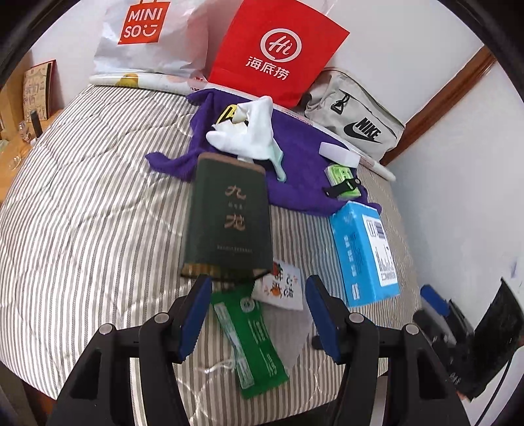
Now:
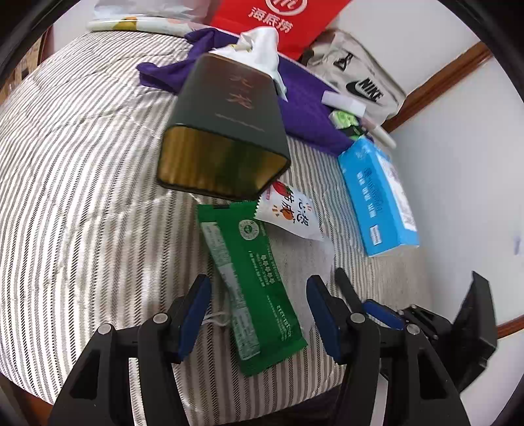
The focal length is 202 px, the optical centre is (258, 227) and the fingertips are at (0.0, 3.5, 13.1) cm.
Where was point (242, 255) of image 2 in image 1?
[243, 323]
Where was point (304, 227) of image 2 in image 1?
[289, 299]
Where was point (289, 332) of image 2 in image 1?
[275, 371]
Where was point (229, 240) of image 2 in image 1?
[233, 314]
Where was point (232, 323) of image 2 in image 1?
[236, 366]
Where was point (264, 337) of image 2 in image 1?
[257, 374]
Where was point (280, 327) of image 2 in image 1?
[268, 368]
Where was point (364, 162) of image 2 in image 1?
[350, 226]
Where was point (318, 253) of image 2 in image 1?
[298, 320]
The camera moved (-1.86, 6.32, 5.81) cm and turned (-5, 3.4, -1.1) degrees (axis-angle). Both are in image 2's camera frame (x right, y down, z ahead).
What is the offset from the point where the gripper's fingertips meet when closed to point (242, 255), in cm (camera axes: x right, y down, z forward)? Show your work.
Same point in image 1: (243, 323)
Lens distortion: too large to triangulate
Estimated depth ≈ 13.9 cm
Right of the camera = (x − centre x) × depth / focal length = (242 − 258) × 13.9 / 202 = -1.1 cm
Down from the camera = (y − centre y) × depth / focal length = (255 − 227) × 13.9 / 202 = 1.9 cm
Offset = (right, down, depth) − fingertips = (-1.1, 1.9, 13.9) − (0.0, 3.5, 13.1) = (-1.1, -1.6, 0.8) cm
Would closing now pinch that exact spot? maybe
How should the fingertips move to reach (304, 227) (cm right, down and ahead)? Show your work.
Same point in image 1: (289, 299)
Lens distortion: too large to triangulate
Estimated depth ≈ 16.9 cm
Right of the camera = (x − centre x) × depth / focal length = (304 − 258) × 16.9 / 202 = 3.8 cm
Down from the camera = (y − centre y) × depth / focal length = (227 − 227) × 16.9 / 202 = 0.0 cm
Offset = (right, down, depth) − fingertips = (3.8, 0.0, 16.9) − (0.0, 3.5, 13.1) = (3.8, -3.5, 3.8) cm
Would closing now pinch that exact spot? no
